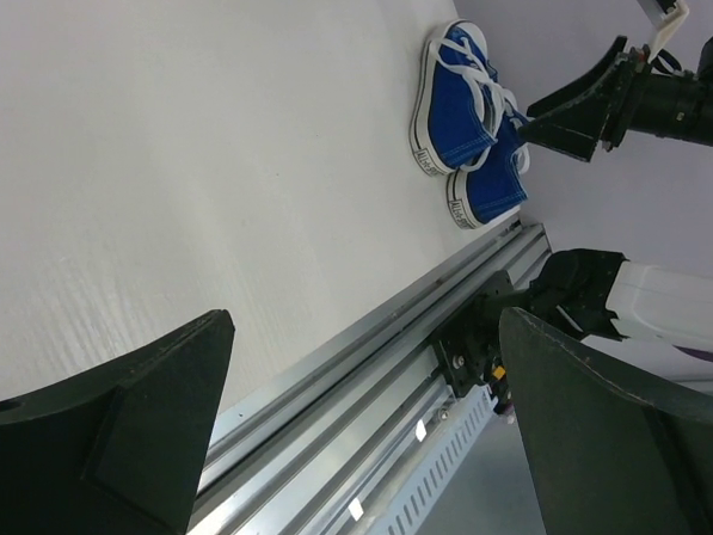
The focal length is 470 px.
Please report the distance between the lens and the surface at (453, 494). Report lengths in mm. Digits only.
411

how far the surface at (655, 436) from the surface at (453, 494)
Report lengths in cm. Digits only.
38.8

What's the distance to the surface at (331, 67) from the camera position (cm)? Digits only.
40.1

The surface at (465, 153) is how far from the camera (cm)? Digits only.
46.3

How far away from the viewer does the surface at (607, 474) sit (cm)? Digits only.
8.2

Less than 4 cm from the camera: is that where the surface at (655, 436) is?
No.

